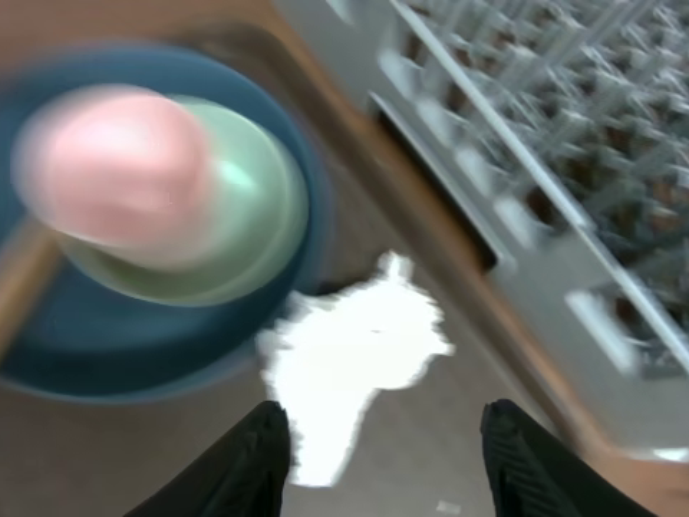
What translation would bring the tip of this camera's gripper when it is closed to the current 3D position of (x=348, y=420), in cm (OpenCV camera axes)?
(-0.4, 6.3, 18.5)

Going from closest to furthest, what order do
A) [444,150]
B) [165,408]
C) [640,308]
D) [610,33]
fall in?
1. [640,308]
2. [165,408]
3. [444,150]
4. [610,33]

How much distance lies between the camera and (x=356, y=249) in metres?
0.318

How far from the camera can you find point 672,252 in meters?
0.342

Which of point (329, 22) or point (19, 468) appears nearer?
point (19, 468)

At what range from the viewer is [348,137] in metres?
0.339

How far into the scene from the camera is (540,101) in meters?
0.367

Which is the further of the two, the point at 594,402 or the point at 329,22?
the point at 329,22

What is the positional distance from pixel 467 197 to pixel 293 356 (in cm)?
15.0

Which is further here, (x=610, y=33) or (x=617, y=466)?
(x=610, y=33)

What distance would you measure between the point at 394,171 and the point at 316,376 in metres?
0.157

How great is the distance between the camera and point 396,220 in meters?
0.328

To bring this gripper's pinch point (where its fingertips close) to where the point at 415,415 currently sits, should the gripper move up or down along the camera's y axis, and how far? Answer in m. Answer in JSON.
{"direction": "down", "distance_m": 0.065}

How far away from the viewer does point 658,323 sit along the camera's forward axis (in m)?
0.229

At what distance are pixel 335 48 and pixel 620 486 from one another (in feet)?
1.189

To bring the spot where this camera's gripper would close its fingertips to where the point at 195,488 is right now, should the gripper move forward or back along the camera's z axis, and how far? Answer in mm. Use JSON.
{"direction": "back", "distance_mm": 31}

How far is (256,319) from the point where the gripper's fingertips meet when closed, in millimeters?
172

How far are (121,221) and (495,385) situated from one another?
0.243 meters

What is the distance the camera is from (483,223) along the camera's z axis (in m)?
0.301

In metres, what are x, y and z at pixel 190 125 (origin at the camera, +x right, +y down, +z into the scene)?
(-0.073, -0.063, 0.227)

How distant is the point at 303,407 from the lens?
10.43 inches

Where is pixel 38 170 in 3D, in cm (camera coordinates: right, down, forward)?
(-13.1, -3.8, 21.0)

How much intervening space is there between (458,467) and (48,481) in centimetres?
22.8

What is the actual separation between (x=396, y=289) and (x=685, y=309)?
0.229 m

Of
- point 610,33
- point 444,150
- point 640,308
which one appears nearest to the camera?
point 640,308

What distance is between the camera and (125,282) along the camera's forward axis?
23.9 centimetres

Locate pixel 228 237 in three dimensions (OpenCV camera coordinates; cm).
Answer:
(-6.3, -1.1, 26.2)
